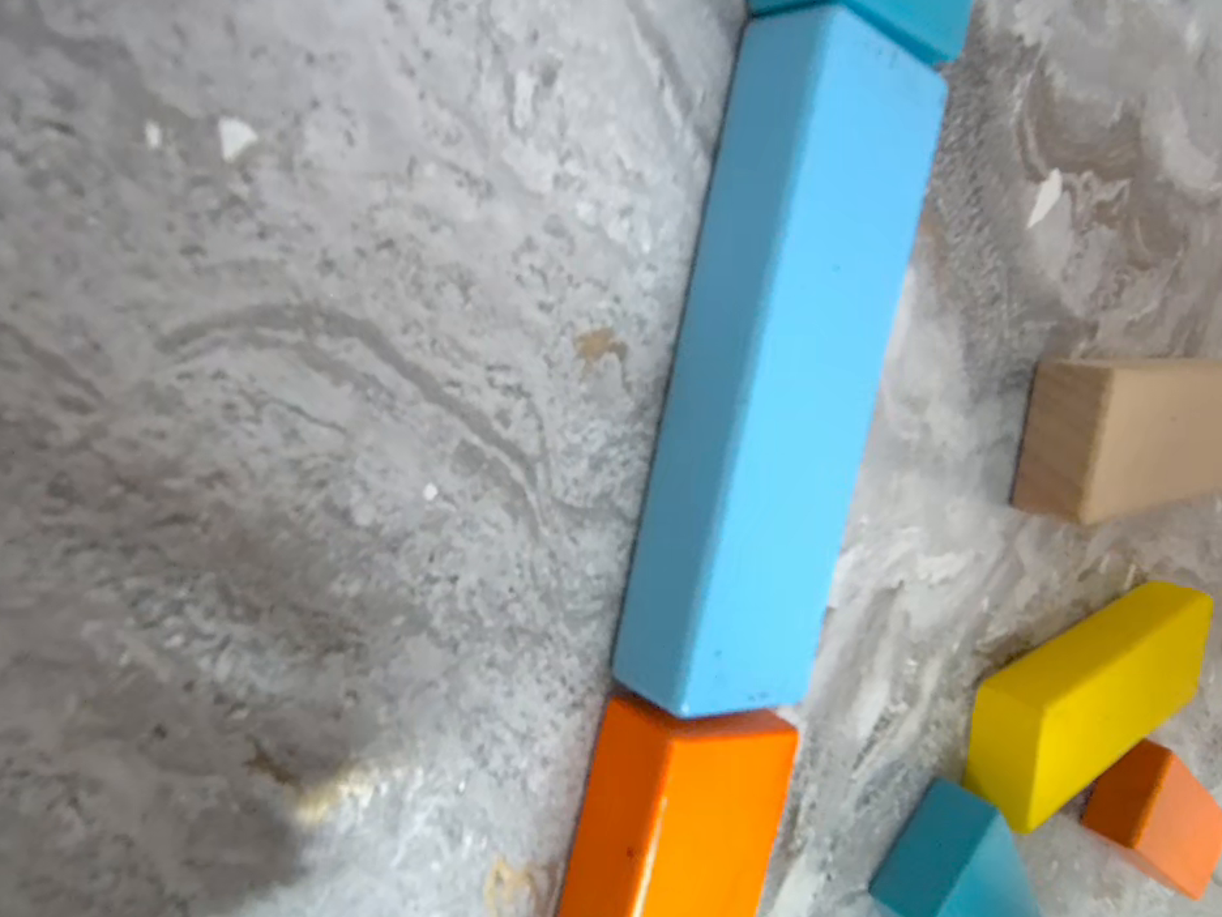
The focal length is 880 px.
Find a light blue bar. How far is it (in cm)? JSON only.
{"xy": [832, 116], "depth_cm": 10.8}
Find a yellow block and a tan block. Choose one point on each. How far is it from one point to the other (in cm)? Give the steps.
Yellow block: at (1085, 694), depth ≈ 19.4 cm
Tan block: at (1137, 438), depth ≈ 18.0 cm
Gap in the image plane ≈ 5.3 cm
Depth gap = 19.4 - 18.0 = 1.4 cm
Total distance = √(gap in the image plane² + depth gap²) = √(5.3² + 1.4²) = 5.5 cm
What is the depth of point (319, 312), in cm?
9.1
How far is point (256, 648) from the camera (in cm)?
9.5
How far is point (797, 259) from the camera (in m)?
0.110
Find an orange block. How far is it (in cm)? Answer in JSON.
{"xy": [1154, 807], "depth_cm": 24.2}
